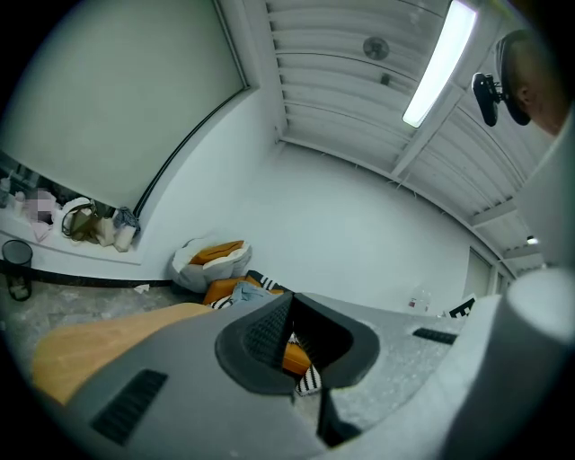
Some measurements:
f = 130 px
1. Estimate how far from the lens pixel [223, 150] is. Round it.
1.2 m.
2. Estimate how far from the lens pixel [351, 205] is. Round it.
1.7 m.
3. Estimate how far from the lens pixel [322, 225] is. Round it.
1.6 m.
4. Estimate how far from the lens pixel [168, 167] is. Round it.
0.9 m.
